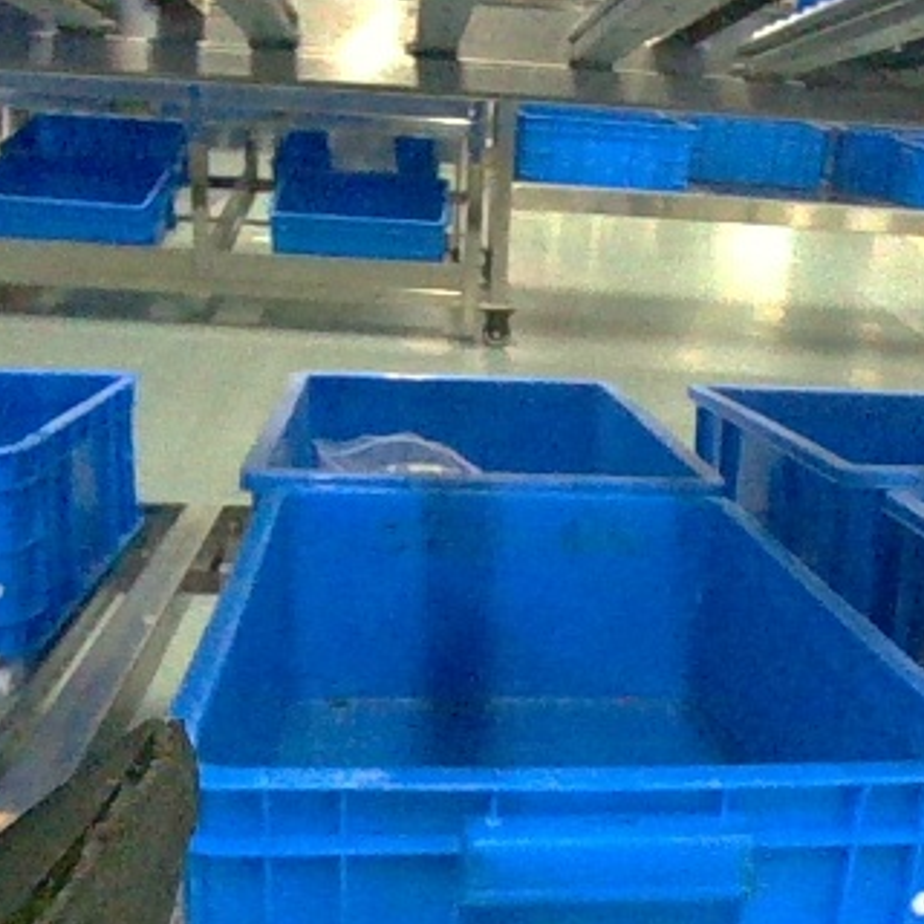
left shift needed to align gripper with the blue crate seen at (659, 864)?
no
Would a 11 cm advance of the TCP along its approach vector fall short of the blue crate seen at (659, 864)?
yes
